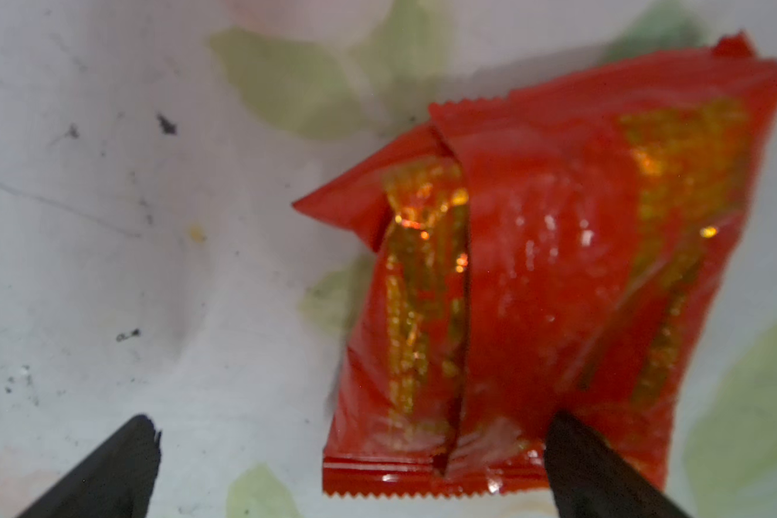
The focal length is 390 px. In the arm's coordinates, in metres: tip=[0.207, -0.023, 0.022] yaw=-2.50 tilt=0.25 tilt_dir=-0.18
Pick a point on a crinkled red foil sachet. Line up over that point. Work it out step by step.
Crinkled red foil sachet: pixel (549, 216)
Where the gripper would land: (344, 438)
Gap right in the picture ≈ 0.037 m
Gap up in the picture ≈ 0.056 m
Picture right, in the arm's axes = (cos(yaw), sin(yaw)) = (cos(-2.50), sin(-2.50)) = (-0.801, -0.598)
Picture up, in the arm's axes = (-sin(yaw), cos(yaw)) = (0.598, -0.801)
Move = gap right × picture right + gap up × picture up = 0.037 × (-0.801, -0.598) + 0.056 × (0.598, -0.801) = (0.004, -0.067) m
Target = tip + move = (0.207, -0.023) + (0.004, -0.067) = (0.211, -0.090) m
Distance to move = √(0.004² + (-0.067)²) = 0.067 m
Lined up before the move (within 0.02 m)? 0.067 ≥ 0.02, so no
